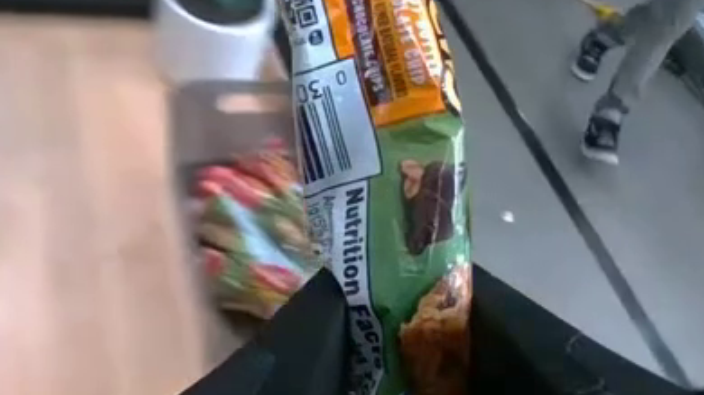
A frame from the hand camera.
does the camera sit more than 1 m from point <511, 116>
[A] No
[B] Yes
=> B
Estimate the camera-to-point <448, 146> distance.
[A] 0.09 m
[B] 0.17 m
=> A
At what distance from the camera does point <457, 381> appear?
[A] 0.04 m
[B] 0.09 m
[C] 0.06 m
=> B
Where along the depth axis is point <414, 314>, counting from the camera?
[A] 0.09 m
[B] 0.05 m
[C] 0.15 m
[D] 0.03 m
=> A
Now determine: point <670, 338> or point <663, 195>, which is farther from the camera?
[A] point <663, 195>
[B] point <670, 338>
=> A
